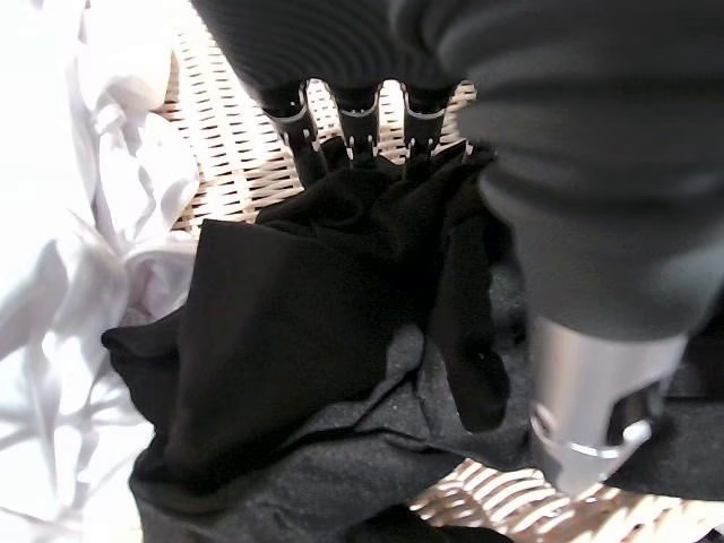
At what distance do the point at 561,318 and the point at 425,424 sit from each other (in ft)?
0.187

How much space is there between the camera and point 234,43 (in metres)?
0.078

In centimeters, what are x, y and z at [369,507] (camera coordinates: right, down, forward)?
(0.0, 6.9, 11.4)

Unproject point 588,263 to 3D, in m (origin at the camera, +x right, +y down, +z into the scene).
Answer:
(0.037, -0.005, 0.060)

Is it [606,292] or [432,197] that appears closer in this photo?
[606,292]

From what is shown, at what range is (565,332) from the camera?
69 millimetres

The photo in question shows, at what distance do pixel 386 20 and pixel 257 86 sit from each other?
4.4 centimetres

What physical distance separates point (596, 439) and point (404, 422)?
0.051 m

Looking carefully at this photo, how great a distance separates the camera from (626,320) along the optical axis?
6.2 cm

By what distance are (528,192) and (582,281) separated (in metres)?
0.018

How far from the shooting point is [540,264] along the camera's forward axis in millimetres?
66

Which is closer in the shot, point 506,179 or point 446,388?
point 506,179

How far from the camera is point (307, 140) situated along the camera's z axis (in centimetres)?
14.0

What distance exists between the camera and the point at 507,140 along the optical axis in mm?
58

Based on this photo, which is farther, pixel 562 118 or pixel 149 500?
pixel 149 500

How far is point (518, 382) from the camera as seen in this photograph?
0.105 metres

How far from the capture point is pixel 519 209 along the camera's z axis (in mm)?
63

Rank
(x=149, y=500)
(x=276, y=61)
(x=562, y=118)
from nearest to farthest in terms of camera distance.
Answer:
1. (x=562, y=118)
2. (x=276, y=61)
3. (x=149, y=500)

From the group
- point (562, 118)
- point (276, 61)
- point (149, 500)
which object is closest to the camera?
point (562, 118)

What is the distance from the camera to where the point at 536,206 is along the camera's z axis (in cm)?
6.0

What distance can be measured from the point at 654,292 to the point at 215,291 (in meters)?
0.123

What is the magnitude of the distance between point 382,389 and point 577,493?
59mm

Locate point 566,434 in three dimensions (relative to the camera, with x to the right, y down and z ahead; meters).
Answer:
(0.046, 0.033, 0.083)
